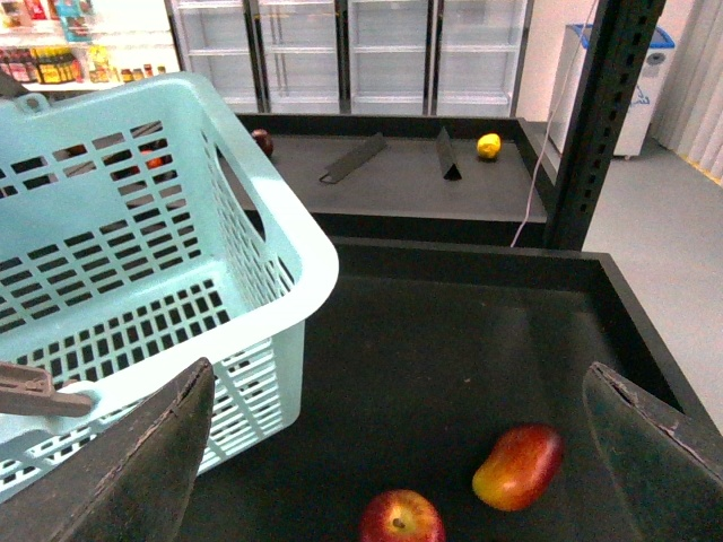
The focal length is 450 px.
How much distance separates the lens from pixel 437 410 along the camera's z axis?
57.7 centimetres

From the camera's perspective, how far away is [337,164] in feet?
4.06

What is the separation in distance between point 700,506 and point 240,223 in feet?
1.04

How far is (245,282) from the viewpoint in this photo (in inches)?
15.43

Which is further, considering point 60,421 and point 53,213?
point 53,213

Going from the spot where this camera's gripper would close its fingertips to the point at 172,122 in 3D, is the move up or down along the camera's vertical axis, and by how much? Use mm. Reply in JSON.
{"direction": "up", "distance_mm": 153}

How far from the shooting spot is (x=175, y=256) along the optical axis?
45.5 cm

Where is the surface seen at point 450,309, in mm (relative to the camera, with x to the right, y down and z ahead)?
(147, 55, 747)

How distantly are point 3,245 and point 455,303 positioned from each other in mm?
605

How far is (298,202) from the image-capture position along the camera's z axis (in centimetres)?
24.6

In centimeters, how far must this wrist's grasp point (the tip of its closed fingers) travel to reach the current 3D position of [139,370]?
12.8

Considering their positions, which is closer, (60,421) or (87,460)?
(87,460)

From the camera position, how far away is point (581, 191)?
0.72 m

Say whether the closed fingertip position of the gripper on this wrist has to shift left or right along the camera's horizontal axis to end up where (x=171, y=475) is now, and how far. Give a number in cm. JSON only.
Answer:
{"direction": "left", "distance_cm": 4.2}

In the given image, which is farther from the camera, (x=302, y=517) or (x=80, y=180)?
(x=302, y=517)

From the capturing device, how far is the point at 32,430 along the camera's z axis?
170 mm

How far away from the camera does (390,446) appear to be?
53.2cm

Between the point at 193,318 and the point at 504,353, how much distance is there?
1.454ft

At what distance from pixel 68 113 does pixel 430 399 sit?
1.623 ft

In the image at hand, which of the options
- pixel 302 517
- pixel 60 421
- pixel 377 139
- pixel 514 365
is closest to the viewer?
pixel 60 421

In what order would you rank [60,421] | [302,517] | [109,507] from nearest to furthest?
[109,507], [60,421], [302,517]

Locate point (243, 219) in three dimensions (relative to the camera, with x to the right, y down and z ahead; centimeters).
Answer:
(-8.5, -4.1, 32.4)

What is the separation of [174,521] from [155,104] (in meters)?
0.36

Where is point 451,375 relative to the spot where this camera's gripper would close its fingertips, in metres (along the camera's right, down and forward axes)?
(0.118, 0.116, 0.528)

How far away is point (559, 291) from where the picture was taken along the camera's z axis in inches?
30.90

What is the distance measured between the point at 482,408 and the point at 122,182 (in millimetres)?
482

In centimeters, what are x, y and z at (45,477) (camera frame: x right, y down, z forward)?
(-4.5, 2.9, 6.3)
